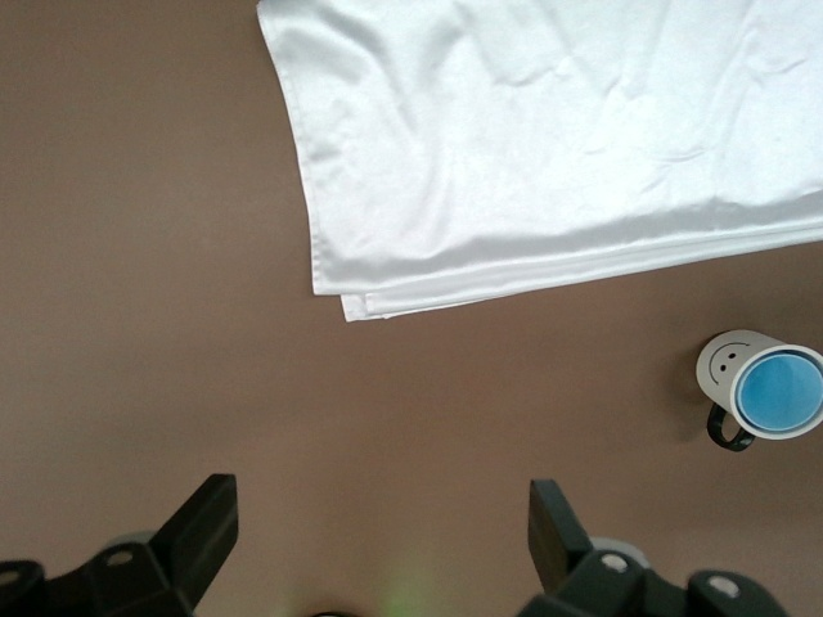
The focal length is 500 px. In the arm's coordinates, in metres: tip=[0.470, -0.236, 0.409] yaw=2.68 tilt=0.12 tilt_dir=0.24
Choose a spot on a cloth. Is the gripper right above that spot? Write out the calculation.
Cloth: at (495, 148)
Going straight down, the gripper lands at: (440, 307)
Offset right in the picture ~ 0.061 m
Offset up in the picture ~ 0.171 m
Picture right, in the arm's axes = (cos(yaw), sin(yaw)) = (cos(2.68), sin(2.68)) = (-0.895, 0.445)
Picture up, in the arm's axes = (-sin(yaw), cos(yaw)) = (-0.445, -0.895)
Move = offset right * picture right + offset up * picture up = 0.061 * (-0.895, 0.445) + 0.171 * (-0.445, -0.895) = (-0.131, -0.126) m
New position = tip + move = (0.470, -0.236) + (-0.131, -0.126) = (0.339, -0.362) m
Length of the move = sqrt((-0.131)**2 + (-0.126)**2) = 0.182 m
Lined up (within 0.02 m)? 0.182 >= 0.02, so no
